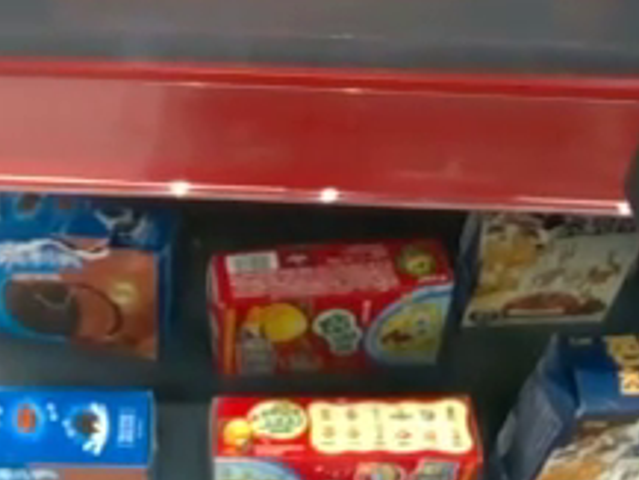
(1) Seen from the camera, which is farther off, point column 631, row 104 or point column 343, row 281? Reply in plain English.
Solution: Point column 343, row 281, I'd say.
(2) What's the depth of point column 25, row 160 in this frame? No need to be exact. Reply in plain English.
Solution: About 27 cm.
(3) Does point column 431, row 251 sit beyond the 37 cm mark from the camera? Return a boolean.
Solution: True
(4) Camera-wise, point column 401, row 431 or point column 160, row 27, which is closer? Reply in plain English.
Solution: Point column 160, row 27.
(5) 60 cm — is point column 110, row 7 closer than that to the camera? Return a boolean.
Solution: True
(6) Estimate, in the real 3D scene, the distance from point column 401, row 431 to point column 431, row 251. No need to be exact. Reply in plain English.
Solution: 12 cm or so.
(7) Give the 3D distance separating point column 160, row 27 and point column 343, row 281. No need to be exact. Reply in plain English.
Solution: About 34 cm.
